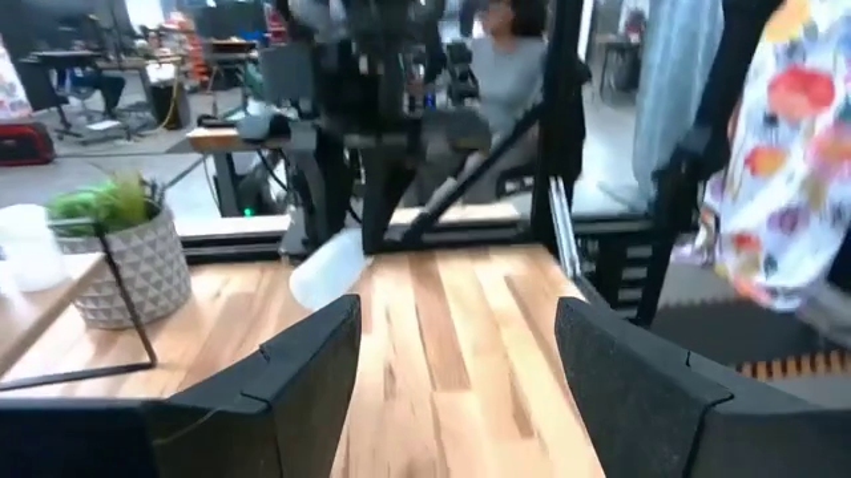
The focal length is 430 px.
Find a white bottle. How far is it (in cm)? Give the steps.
Location: (33, 263)
Edge pixels: (16, 204), (40, 290)
Size in the image = √((40 - 16)² + (290 - 204)²) = 89 px
Real size ≈ 6.8 cm
Depth = focal length × real size / size in the image = 430 × 6.8 / 89 = 32.9 cm
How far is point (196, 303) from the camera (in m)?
0.58
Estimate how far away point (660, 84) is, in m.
2.68
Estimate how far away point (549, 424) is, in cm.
39.5
